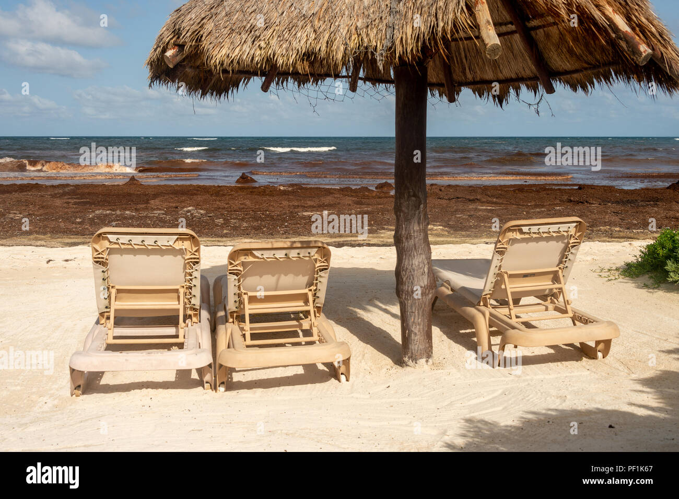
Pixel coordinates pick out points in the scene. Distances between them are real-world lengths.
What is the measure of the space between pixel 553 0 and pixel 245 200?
1204 cm

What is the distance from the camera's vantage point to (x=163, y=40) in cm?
403

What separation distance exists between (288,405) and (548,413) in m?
1.65

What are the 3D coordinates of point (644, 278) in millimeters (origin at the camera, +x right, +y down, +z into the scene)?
(3552, 334, 6418)

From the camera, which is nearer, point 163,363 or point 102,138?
point 163,363

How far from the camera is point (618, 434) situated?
3078mm

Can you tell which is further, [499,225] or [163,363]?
[499,225]

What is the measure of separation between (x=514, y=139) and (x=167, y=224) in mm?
69598

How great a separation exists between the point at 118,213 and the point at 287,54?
1005 cm

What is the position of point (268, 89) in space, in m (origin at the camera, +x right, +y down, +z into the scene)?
(-0.60, -1.35, 4.66)

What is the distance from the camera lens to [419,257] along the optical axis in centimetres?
431

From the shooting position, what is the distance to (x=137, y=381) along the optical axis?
3.98 m

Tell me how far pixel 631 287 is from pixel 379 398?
3928mm

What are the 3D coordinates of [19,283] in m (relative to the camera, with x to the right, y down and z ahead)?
(-3.70, 0.39, 6.38)

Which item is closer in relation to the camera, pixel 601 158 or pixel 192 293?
pixel 192 293

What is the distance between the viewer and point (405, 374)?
4.17 metres

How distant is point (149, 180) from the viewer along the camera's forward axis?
926 inches

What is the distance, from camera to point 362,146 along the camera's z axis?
54.6 meters

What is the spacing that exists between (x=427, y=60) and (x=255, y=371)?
2.60 m

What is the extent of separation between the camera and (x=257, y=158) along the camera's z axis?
3797 centimetres

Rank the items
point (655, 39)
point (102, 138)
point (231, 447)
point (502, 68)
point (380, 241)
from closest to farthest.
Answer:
1. point (231, 447)
2. point (655, 39)
3. point (502, 68)
4. point (380, 241)
5. point (102, 138)

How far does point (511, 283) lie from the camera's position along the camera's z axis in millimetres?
4551

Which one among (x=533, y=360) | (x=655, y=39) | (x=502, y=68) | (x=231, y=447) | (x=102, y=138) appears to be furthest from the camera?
(x=102, y=138)
